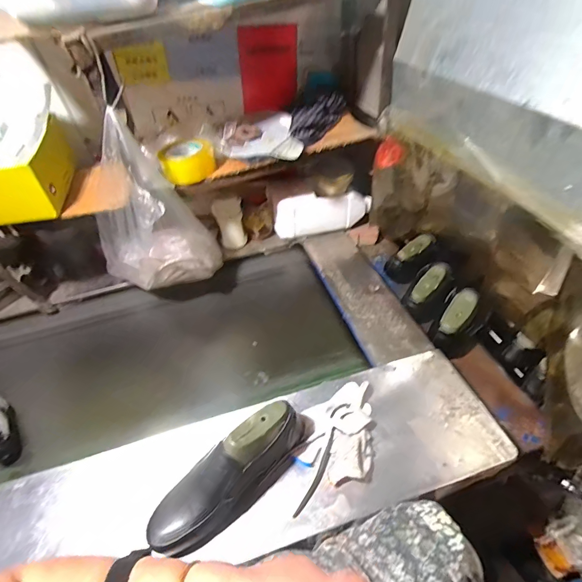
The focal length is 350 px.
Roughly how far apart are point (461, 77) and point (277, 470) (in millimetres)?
725

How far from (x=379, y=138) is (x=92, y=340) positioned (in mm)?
866

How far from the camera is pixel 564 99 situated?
45.2 centimetres

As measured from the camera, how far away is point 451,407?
62.1 cm

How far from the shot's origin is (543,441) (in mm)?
633

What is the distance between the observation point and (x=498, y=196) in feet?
1.964

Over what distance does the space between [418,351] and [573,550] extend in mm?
576

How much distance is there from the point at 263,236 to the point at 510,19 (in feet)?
2.388

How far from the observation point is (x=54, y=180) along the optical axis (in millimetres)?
747

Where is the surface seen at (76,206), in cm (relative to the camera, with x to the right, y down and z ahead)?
(-45.1, -17.7, 74.2)

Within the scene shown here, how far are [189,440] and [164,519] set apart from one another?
13.8 cm

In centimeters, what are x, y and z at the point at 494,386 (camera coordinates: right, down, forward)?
(41.8, 19.5, 72.5)

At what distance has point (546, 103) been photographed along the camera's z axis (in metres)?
0.471

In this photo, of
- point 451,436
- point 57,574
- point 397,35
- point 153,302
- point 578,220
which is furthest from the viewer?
point 153,302

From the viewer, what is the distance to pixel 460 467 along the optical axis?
549mm

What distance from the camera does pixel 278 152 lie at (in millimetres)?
804

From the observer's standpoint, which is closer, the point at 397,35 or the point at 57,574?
the point at 57,574

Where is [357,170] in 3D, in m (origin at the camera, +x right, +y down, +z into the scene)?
(0.186, -0.339, 0.994)

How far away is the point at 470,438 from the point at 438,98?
61.2cm

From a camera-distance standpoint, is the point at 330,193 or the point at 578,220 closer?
the point at 578,220

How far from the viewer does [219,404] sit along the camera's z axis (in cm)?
70.8

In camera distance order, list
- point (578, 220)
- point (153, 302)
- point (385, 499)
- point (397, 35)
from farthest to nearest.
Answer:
point (153, 302) > point (397, 35) > point (385, 499) > point (578, 220)

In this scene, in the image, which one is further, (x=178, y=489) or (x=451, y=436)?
(x=451, y=436)
